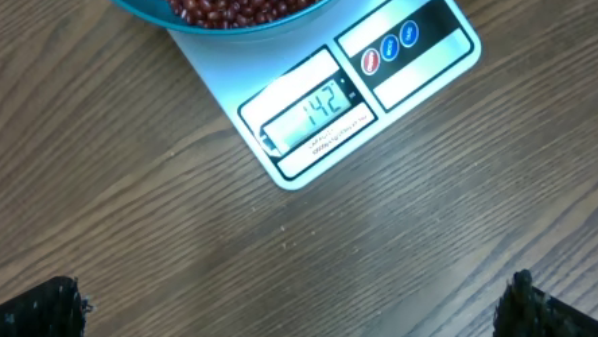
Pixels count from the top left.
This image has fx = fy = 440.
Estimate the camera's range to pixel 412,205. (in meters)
0.279 m or so.

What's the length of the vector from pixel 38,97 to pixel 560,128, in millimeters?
approx 346 mm

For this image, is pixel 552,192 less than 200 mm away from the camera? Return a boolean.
false

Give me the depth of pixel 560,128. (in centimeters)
27.4 cm from the camera.

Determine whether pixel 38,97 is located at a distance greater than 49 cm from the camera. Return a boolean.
false

